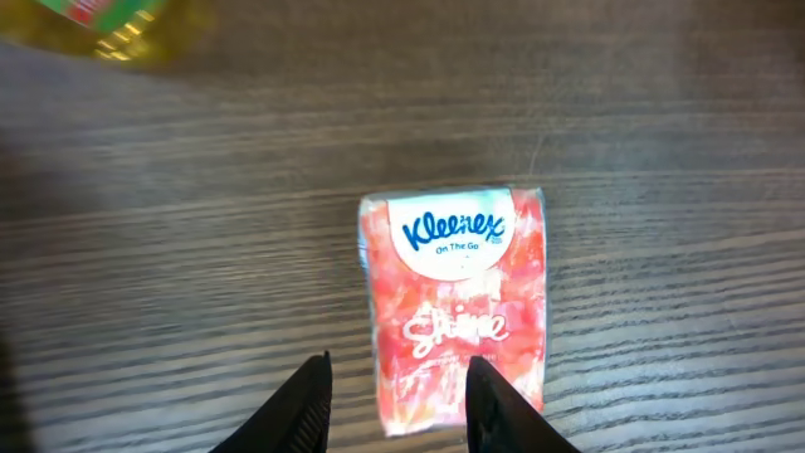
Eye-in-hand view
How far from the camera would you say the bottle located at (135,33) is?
About 0.124 meters from the camera.
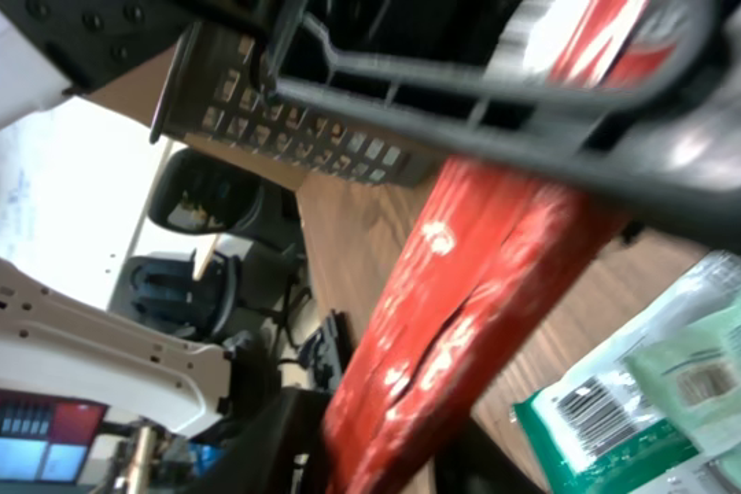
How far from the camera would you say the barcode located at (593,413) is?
About 0.251 meters from the camera.
